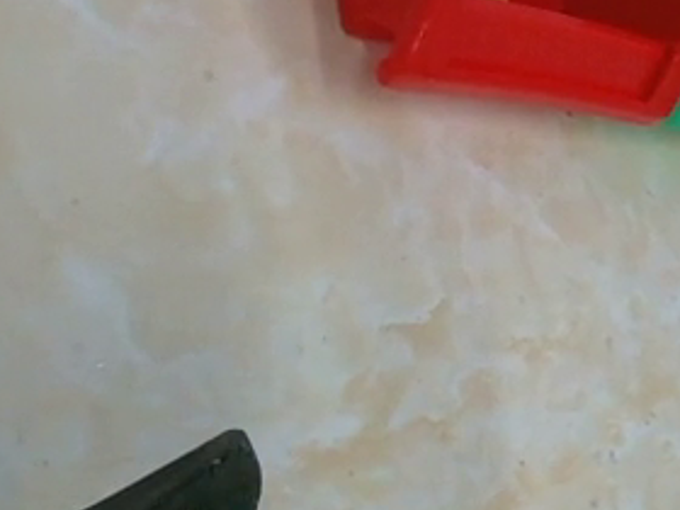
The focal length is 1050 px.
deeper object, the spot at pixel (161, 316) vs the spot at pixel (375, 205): spot at pixel (375, 205)
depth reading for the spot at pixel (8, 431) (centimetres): 23.1
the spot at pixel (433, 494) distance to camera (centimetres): 28.9
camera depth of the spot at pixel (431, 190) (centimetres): 31.8
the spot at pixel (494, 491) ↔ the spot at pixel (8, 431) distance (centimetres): 13.6
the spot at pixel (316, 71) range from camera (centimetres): 30.2
